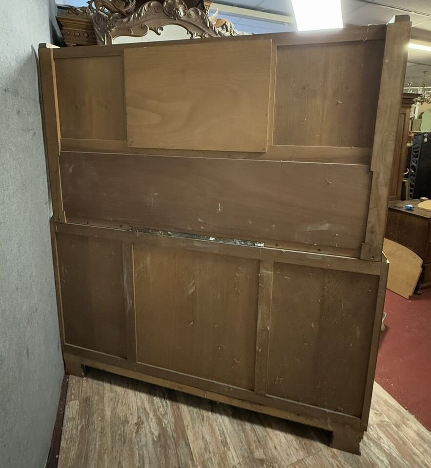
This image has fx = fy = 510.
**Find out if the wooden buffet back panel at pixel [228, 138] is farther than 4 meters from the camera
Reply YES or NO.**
NO

